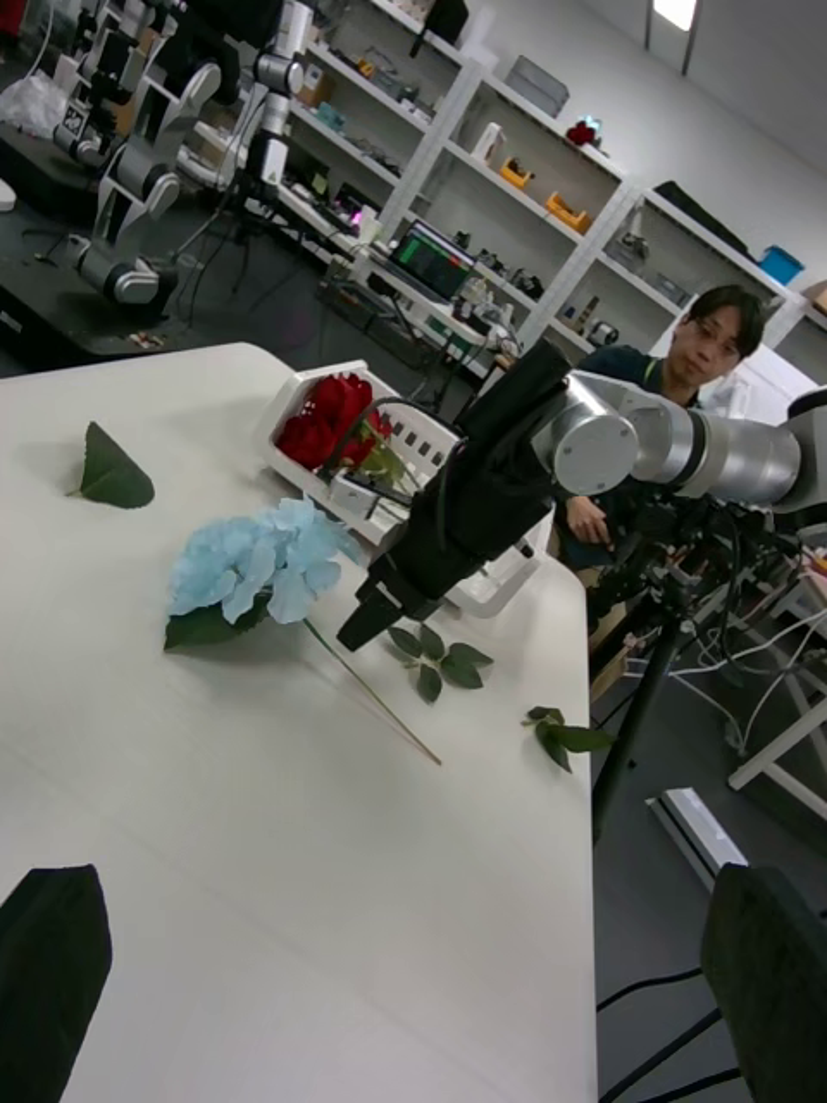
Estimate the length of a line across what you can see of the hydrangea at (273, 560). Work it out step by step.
Actual span ≈ 13.1 cm
Endpoints: (178, 560), (333, 560)
Span in the image = 333 - 178 = 155 px
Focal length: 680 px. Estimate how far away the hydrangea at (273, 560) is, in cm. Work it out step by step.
Distance from the camera = focal length × actual span / span in the image = 680 × 13.1 / 155 = 57.5 cm
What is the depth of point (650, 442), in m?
0.543
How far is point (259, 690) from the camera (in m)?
0.536
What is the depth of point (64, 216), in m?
3.267
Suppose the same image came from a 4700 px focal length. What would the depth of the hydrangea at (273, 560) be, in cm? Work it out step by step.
Distance from the camera = focal length × actual span / span in the image = 4700 × 13.1 / 155 = 397.2 cm
